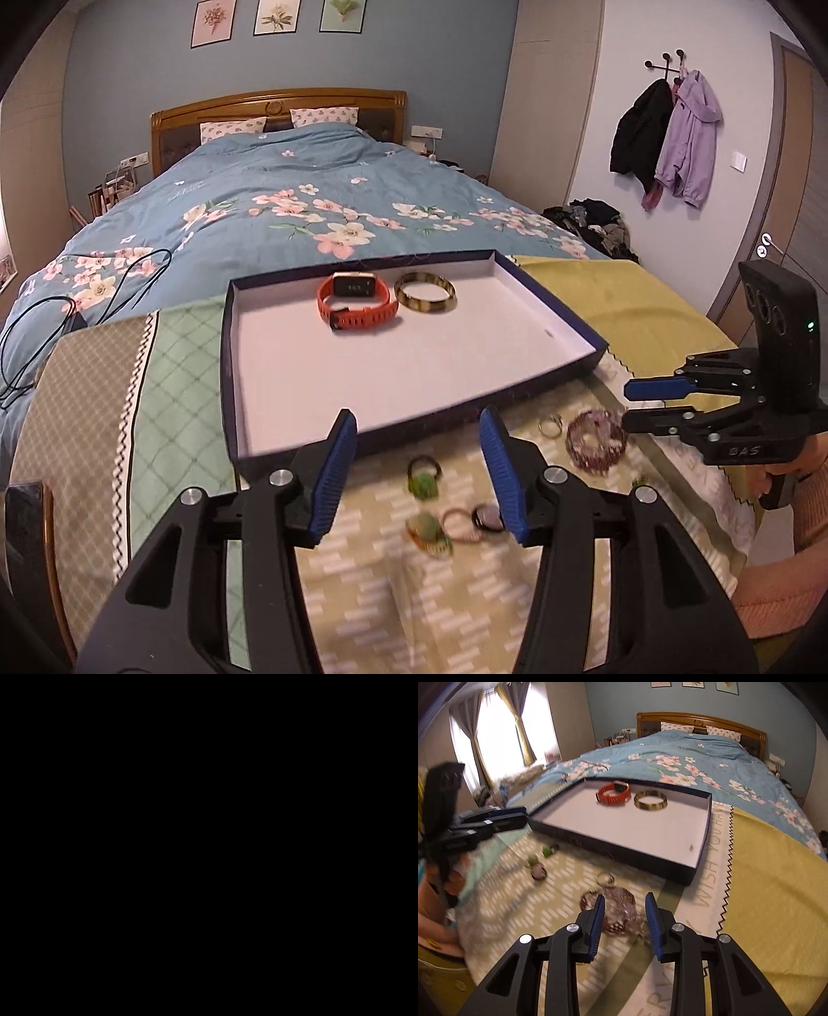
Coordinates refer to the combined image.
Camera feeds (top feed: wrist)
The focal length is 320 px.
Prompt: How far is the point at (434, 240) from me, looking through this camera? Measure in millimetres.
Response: 636 mm

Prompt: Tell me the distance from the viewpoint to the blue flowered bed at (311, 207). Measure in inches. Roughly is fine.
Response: 26 in

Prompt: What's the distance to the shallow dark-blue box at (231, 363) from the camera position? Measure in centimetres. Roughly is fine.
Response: 19 cm

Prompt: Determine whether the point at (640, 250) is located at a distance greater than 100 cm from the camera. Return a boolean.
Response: true

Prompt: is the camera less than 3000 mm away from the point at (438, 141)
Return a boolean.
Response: true

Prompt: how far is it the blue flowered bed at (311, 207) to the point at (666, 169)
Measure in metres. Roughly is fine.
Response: 1.57 m

